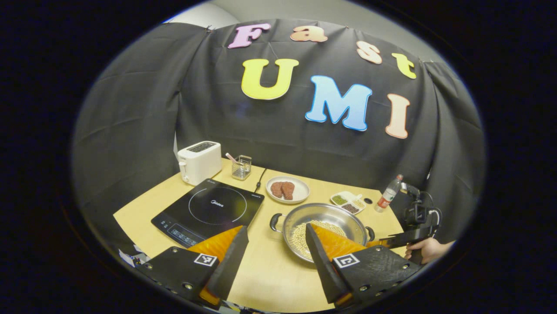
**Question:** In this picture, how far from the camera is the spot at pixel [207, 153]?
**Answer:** 59.9 cm

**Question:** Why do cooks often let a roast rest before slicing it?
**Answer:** To help it keep its juices.

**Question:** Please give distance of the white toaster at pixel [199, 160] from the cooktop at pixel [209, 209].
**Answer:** 26.3 cm

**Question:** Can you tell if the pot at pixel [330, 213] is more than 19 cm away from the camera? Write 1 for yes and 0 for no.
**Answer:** 1

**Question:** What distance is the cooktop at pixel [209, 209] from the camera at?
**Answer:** 40.5 cm

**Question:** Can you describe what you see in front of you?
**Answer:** I see a light wooden table with a black cooktop, a white toaster, a plate of reddish-brown food, a metal pan and a bottle, in front of a black curtain with colourful letters on it.

